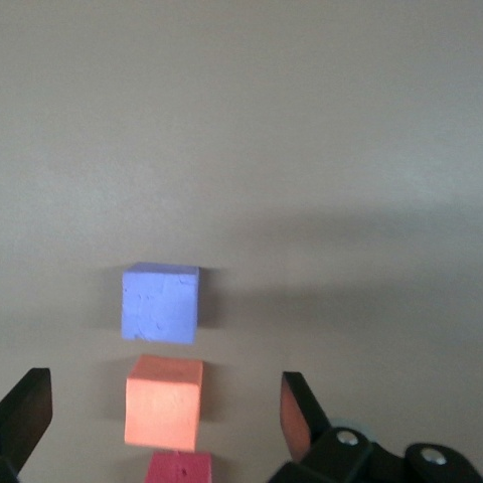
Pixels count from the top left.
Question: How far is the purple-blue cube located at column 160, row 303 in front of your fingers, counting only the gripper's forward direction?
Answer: 6.4 in

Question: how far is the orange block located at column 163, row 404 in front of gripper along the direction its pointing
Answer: 6.5 in

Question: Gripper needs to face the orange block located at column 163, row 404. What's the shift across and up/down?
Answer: 0.6 in to the left / 3.5 in down

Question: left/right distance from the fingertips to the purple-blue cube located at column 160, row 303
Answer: 0.6 in to the left

